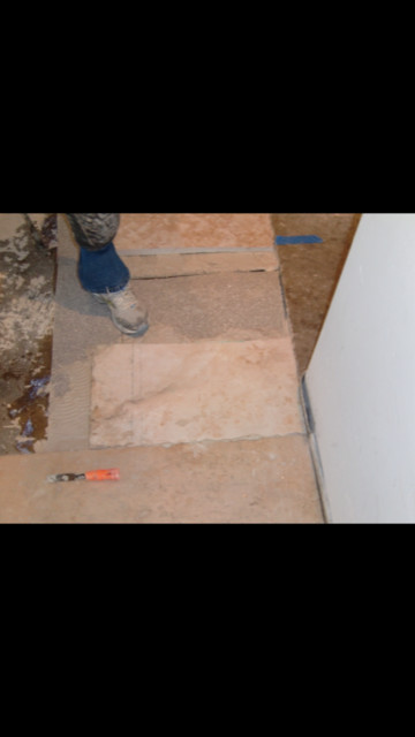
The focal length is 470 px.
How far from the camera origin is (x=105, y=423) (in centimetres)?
176

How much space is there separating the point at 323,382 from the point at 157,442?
2.10 feet

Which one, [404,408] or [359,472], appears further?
[359,472]

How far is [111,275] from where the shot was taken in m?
1.63

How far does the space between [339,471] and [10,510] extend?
3.64 feet

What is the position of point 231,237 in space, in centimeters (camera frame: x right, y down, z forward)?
(11, -61, 220)

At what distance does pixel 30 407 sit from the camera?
1.80m

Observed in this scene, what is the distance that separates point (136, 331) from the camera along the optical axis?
6.20 ft

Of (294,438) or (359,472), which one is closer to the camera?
(359,472)

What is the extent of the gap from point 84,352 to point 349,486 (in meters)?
1.14

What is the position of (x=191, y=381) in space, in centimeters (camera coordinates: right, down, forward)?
(-6, 5, 183)

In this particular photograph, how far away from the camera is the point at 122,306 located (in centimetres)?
179

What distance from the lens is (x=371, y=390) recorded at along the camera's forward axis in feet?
3.40

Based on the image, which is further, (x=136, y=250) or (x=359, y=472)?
(x=136, y=250)

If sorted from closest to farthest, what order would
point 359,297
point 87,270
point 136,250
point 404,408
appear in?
point 404,408, point 359,297, point 87,270, point 136,250

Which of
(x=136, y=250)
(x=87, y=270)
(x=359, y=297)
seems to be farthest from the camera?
(x=136, y=250)

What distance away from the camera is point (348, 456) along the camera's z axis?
50.2 inches

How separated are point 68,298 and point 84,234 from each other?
2.21 feet

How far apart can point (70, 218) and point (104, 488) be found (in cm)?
91

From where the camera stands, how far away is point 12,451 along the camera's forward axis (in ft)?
5.67

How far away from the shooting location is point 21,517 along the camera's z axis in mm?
1615

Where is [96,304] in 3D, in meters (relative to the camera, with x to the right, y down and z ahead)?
(-0.47, -0.27, 2.00)

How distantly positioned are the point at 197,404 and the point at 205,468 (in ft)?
0.80
